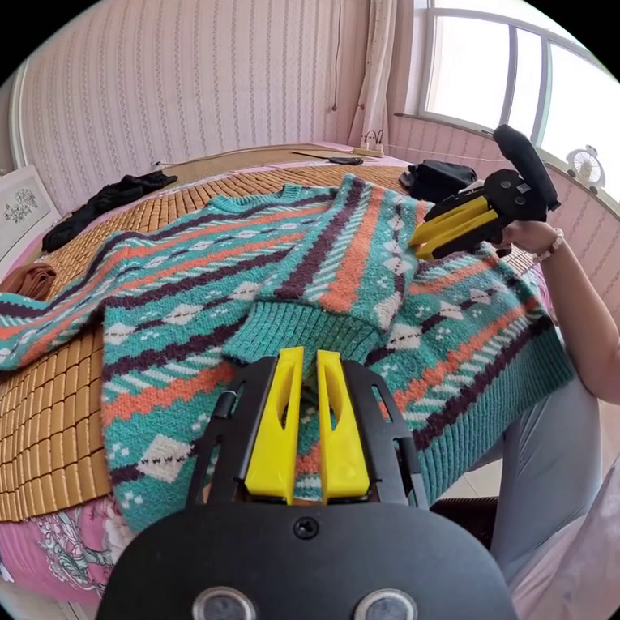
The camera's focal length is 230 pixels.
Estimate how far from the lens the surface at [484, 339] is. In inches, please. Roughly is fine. 9 inches.
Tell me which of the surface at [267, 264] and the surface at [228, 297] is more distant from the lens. The surface at [267, 264].
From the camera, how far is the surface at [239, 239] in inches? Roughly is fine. 15 inches.
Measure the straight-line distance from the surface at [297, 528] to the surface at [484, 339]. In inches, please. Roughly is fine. 12 inches.
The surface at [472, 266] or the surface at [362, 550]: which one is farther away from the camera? The surface at [472, 266].
